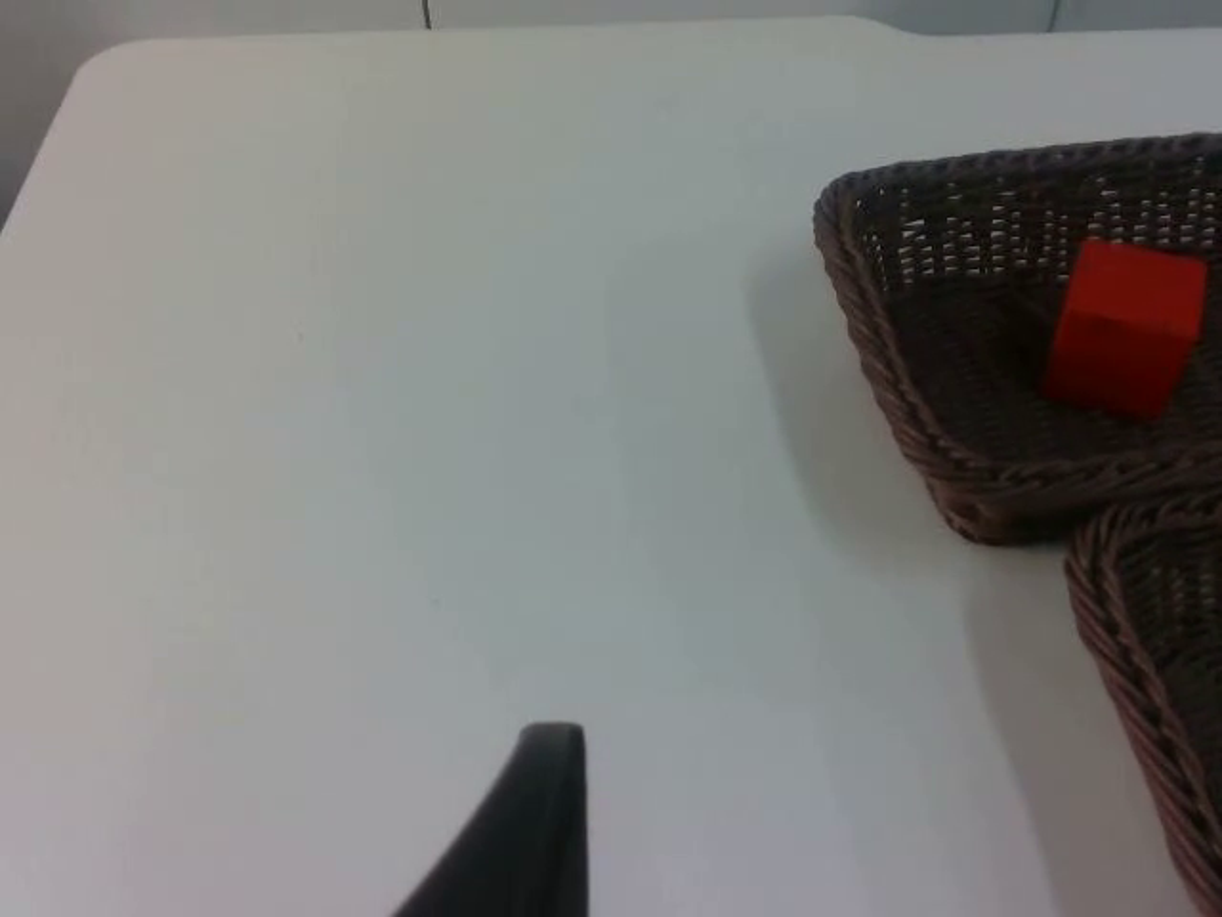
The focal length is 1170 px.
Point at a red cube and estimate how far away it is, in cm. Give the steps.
Position in the image: (1135, 304)
Edges: (1108, 409), (1149, 248)
Apparent size = sqrt((1149 - 1108)^2 + (409 - 248)^2) = 166 px
Actual size ≈ 6.7 cm
Depth = focal length * actual size / apparent size = 1170 * 6.7 / 166 = 47.2 cm
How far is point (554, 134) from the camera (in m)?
0.664
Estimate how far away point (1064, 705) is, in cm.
42.9
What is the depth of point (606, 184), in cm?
63.5
